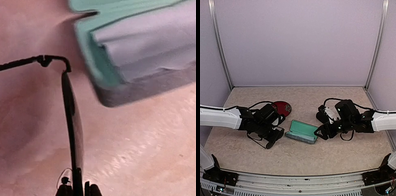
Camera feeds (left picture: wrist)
| depth of pixel [111, 4] | 13.6 cm |
| farther object (the open case at [166, 70] | pixel [32, 45]) | pixel [32, 45] |
| pixel [65, 69] camera distance | 14.7 cm |
| depth of pixel [103, 47] | 12.8 cm |
